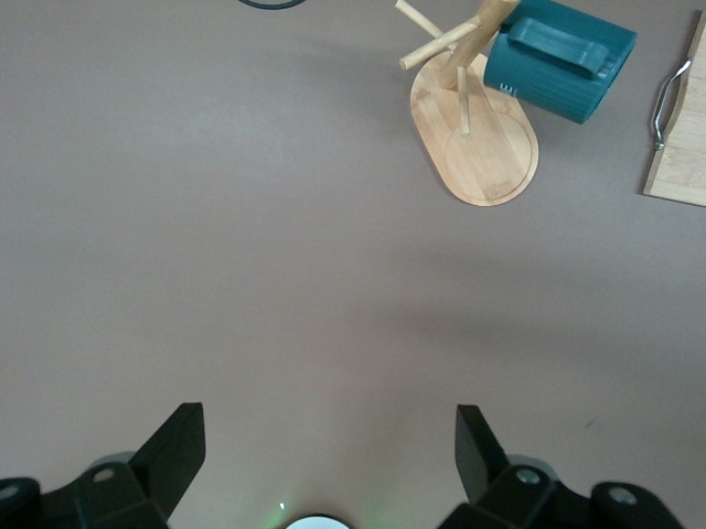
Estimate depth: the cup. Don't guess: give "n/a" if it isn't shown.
34.0 centimeters
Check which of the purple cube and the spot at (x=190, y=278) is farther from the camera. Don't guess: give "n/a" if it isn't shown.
n/a
